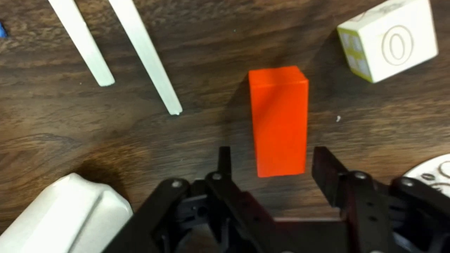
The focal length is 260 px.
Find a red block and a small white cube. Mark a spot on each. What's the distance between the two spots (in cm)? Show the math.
Red block: at (281, 126), depth ≈ 13.6 cm
Small white cube: at (397, 46), depth ≈ 12.0 cm
Difference in the image plane ≈ 6.3 cm
Depth difference = 13.6 − 12.0 = 1.6 cm
Straight-line distance = √(difference in the image plane² + depth difference²) = √(6.3² + 1.6²) = 6.5 cm
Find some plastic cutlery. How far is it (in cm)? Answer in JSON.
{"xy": [150, 59], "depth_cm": 15.2}
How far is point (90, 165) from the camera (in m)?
0.194
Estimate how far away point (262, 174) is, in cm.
15.4
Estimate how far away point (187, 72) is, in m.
0.157
